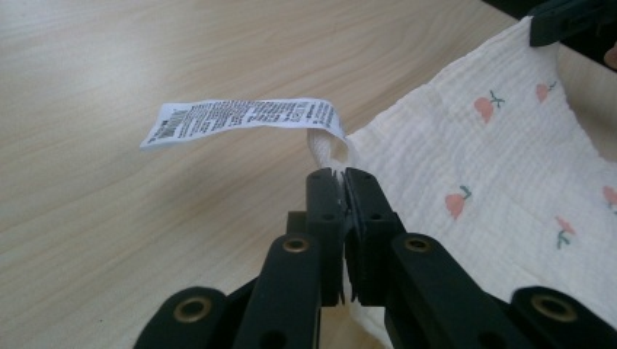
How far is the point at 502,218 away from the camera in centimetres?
19.6

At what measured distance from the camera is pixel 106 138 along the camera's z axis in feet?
0.56

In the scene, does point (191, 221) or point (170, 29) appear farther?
point (170, 29)

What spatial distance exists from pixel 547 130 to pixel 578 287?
0.12 meters

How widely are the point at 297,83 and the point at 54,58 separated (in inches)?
6.20

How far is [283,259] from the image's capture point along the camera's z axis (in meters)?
0.07

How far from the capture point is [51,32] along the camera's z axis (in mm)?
211

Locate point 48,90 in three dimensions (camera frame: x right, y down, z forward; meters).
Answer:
(-0.151, -0.049, 0.181)

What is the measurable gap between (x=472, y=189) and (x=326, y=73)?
0.462ft

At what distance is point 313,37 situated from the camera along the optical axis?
28.8 centimetres

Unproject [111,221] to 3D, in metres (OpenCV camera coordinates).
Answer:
(-0.091, 0.022, 0.144)

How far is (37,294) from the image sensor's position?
0.12m

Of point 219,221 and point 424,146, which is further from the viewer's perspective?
point 424,146

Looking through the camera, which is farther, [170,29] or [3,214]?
[170,29]

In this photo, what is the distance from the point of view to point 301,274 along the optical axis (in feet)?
0.21

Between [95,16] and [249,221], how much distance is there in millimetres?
204

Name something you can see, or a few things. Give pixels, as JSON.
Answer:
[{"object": "printed paper-like label", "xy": [243, 118]}]

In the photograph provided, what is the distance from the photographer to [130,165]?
164 millimetres
